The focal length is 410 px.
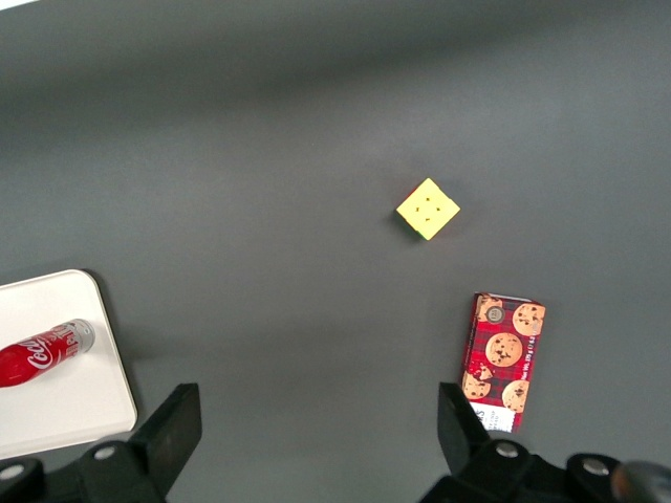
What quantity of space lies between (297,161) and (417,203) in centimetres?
18.0

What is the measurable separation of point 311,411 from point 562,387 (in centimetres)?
36.8

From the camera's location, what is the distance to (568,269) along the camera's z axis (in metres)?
0.56

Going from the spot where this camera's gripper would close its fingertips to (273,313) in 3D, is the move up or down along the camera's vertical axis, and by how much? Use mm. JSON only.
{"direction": "down", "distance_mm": 37}

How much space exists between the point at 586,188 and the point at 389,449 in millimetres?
470

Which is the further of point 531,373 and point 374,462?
point 374,462

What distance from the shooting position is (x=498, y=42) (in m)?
0.53

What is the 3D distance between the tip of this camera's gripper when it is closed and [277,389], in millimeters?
484

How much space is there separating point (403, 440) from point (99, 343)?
0.49m

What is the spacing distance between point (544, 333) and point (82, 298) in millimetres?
684

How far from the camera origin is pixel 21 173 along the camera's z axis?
59.1cm

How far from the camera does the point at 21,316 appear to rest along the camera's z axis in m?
0.62

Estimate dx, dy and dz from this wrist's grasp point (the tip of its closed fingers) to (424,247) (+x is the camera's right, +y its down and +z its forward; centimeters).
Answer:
(12.7, -5.9, 41.4)

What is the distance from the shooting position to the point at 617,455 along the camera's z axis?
587mm

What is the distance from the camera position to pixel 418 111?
21.56 inches

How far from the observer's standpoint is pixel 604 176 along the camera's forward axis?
543 mm

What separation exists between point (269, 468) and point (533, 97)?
662 mm

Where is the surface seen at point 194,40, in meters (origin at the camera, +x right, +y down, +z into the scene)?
(-0.202, -0.293, 0.554)

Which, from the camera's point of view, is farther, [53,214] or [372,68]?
[53,214]

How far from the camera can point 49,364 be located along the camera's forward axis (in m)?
0.52

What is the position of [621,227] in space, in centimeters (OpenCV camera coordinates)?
(38.6, -3.3, 55.0)

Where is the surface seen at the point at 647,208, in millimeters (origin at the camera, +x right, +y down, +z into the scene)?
(418, -60, 545)

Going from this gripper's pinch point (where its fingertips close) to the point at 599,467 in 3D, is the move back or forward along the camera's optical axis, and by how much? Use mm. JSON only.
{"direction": "back", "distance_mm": 70}

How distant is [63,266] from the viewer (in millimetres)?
605

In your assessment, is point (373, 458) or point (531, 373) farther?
point (373, 458)
